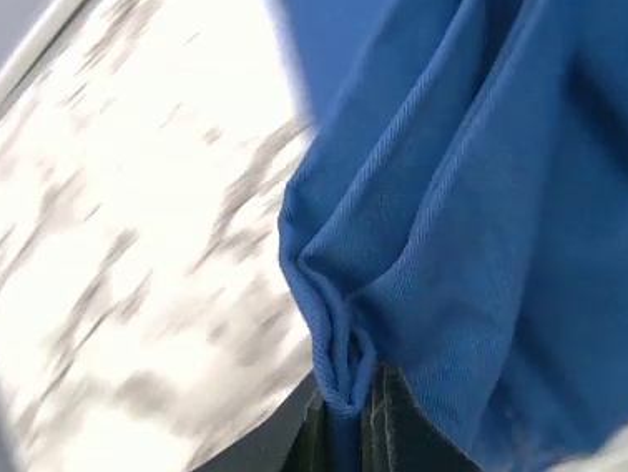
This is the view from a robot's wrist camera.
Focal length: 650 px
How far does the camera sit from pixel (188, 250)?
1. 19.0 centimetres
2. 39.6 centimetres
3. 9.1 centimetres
2.
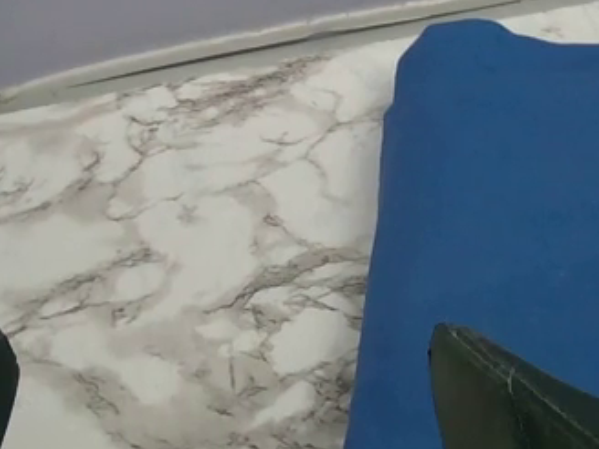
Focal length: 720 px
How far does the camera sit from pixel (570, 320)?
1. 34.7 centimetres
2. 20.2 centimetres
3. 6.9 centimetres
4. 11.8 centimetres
1.
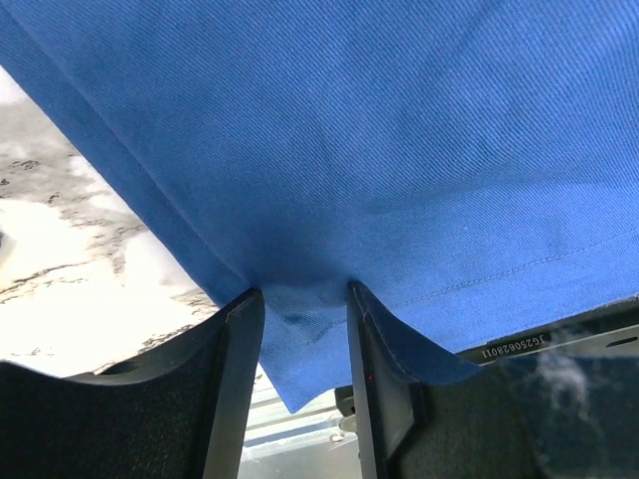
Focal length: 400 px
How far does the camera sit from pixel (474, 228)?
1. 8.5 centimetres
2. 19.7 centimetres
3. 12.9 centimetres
3.
